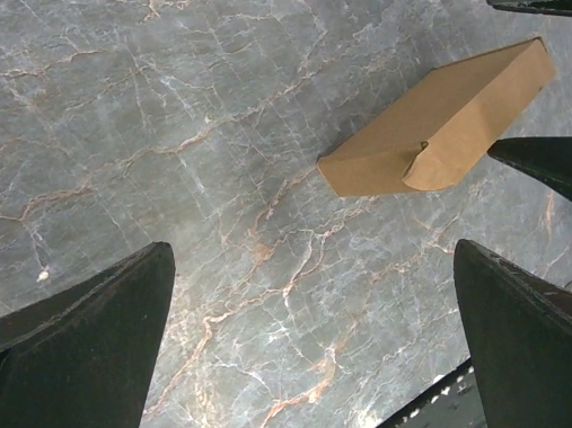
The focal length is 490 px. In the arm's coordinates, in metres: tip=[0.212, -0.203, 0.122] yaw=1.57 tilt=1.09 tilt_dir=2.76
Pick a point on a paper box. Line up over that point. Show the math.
Paper box: at (414, 151)
Going straight down, the gripper lands at: (180, 247)
Error right in the picture ≈ 0.085 m
Error up in the picture ≈ 0.045 m
Picture right, in the arm's axes = (cos(yaw), sin(yaw)) = (cos(1.57), sin(1.57)) = (0.001, 1.000)
Picture up, in the arm's axes = (-sin(yaw), cos(yaw)) = (-1.000, 0.001)
Move = error right · picture right + error up · picture up = 0.085 · (0.001, 1.000) + 0.045 · (-1.000, 0.001) = (-0.045, 0.085) m
Goal = tip + move = (0.212, -0.203) + (-0.045, 0.085) = (0.167, -0.118) m
Length of the move = √((-0.045)² + 0.085²) = 0.096 m
Lined up before the move (within 0.02 m)? 0.096 ≥ 0.02, so no
